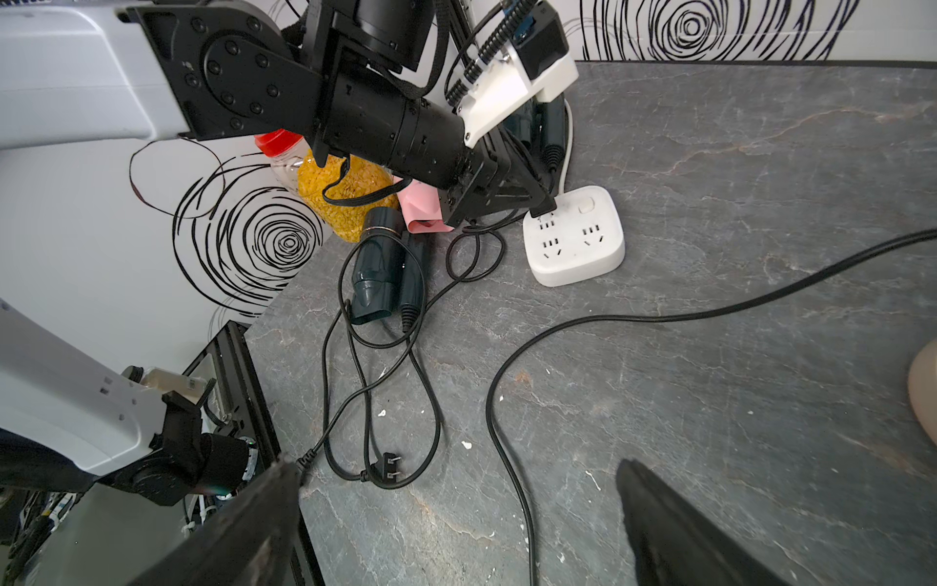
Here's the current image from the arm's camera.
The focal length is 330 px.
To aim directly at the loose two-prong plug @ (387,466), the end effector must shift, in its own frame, down.
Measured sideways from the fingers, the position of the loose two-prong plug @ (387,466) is 76 millimeters to the left.
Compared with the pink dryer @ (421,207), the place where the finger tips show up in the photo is lower.
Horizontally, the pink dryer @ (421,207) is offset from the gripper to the left.
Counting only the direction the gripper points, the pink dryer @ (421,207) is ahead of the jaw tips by 395 millimeters.
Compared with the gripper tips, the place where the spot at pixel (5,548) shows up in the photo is lower.
